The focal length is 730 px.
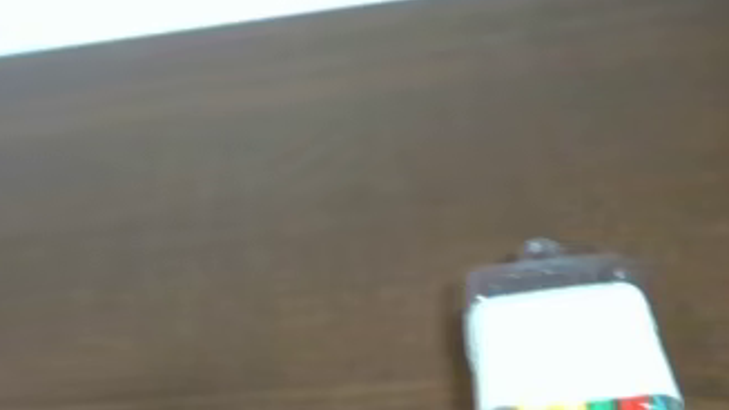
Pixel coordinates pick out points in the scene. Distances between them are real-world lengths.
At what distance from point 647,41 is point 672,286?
0.24m

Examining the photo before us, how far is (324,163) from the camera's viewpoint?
43.1 centimetres

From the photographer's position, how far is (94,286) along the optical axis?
14.76 inches

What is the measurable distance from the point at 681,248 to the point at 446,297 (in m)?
0.11

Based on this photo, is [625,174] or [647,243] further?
[625,174]

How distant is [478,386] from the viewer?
0.856 ft

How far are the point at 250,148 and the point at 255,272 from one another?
0.12 meters

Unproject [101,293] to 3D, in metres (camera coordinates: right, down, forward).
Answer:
(-0.131, 0.045, 0.369)

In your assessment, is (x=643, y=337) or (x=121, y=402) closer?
(x=643, y=337)

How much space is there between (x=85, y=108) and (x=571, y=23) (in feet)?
1.17

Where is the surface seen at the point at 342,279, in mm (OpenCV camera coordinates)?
(-10, 36, 349)

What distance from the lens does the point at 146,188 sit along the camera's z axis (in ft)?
1.44

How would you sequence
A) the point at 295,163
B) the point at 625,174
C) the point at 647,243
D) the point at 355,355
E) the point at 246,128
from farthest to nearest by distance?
the point at 246,128 > the point at 295,163 > the point at 625,174 > the point at 647,243 > the point at 355,355

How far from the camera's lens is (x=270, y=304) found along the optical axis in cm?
34.4

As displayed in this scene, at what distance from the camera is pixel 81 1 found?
60.8 centimetres

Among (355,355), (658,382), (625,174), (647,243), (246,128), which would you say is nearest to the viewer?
(658,382)

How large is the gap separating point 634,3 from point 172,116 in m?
0.35

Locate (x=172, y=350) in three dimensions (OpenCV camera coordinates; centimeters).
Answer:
(-8.6, 6.6, 33.0)

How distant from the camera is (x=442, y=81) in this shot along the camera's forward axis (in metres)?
0.49

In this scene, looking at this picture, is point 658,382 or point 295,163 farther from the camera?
point 295,163

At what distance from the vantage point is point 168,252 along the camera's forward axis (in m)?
0.39

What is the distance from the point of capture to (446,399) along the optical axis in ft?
0.93

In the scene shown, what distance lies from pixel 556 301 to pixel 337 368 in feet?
0.32
